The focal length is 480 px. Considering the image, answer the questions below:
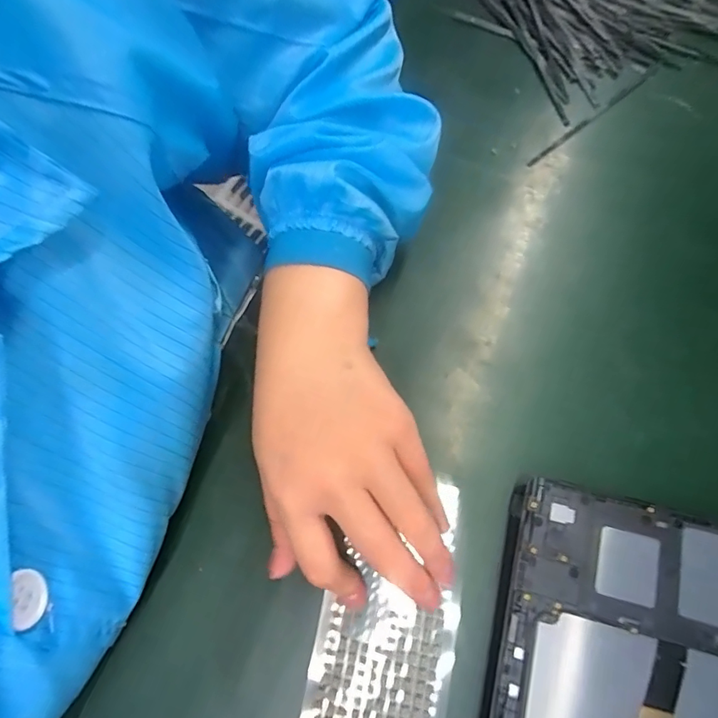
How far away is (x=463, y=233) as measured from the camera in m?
0.311

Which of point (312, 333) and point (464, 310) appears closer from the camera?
point (312, 333)

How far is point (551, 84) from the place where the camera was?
34.9 cm

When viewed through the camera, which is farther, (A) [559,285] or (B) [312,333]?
(A) [559,285]

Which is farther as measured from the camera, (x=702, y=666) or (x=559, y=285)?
(x=559, y=285)

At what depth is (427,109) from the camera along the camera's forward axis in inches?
9.89

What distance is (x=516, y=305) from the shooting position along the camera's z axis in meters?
0.296

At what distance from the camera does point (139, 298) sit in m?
0.194

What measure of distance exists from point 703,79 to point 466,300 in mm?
250

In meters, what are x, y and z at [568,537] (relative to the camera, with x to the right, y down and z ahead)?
(0.103, 0.087, 0.232)

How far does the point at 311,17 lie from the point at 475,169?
14.9 centimetres

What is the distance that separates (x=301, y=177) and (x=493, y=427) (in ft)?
0.563

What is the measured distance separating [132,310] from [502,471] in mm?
208

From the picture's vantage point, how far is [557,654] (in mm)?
218

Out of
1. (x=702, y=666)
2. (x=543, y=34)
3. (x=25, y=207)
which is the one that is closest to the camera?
(x=25, y=207)

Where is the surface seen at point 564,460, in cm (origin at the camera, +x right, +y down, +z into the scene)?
(11.6, 5.7, 26.7)

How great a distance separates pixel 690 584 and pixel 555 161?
265 mm

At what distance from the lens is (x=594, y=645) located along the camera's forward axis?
0.218m

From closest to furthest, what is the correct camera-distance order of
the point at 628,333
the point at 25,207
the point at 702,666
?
the point at 25,207 → the point at 702,666 → the point at 628,333

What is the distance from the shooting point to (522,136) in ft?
1.102

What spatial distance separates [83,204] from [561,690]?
0.912 feet

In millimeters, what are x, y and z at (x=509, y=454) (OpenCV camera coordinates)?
(87, 54, 273)

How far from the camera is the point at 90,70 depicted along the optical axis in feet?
0.517
